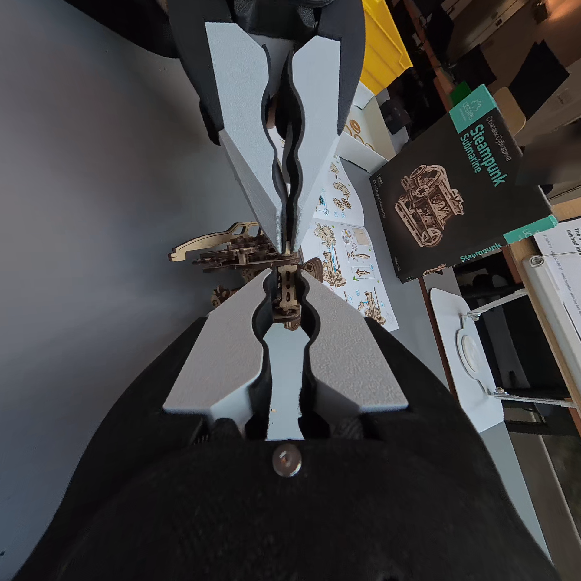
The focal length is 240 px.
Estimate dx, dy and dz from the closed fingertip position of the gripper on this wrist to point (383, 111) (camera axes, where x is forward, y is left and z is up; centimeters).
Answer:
(40.9, -21.5, 40.0)

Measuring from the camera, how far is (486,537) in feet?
0.133

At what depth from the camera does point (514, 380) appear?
103.0cm

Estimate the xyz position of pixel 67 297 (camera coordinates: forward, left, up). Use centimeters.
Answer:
(13.6, 12.4, -0.4)

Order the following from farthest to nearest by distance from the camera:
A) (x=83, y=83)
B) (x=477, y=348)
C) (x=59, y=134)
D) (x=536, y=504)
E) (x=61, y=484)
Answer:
(x=536, y=504) → (x=477, y=348) → (x=83, y=83) → (x=59, y=134) → (x=61, y=484)

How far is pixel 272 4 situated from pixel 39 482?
237 millimetres

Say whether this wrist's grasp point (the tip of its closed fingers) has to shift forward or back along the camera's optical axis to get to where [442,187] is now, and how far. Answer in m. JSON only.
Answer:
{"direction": "forward", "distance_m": 0.171}

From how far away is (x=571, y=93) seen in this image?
3336 mm

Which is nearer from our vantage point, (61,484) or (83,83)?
(61,484)

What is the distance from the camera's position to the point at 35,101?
0.517ft

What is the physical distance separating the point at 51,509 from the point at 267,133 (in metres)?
0.197

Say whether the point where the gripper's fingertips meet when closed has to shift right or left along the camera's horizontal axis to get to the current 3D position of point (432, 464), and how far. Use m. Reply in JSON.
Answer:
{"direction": "right", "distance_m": 0.032}

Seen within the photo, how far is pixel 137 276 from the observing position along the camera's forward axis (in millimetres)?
160

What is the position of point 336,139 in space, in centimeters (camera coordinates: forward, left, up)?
(12.6, -2.4, 7.8)

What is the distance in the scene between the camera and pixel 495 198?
0.277 m

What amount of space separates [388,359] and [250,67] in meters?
0.136

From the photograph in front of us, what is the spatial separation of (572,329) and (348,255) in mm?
257

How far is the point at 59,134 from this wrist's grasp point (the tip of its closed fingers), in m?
0.174

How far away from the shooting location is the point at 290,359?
0.210 meters

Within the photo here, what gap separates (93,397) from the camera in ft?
0.424

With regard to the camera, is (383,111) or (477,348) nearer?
(477,348)

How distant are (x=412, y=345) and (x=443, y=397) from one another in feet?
0.981

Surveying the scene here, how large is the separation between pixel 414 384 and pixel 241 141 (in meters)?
0.121

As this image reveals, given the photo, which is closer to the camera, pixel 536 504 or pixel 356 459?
pixel 356 459

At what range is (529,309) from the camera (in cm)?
102.8

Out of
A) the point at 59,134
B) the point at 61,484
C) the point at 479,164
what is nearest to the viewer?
the point at 61,484

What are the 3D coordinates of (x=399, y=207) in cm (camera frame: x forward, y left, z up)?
(37.3, -16.7, 12.7)
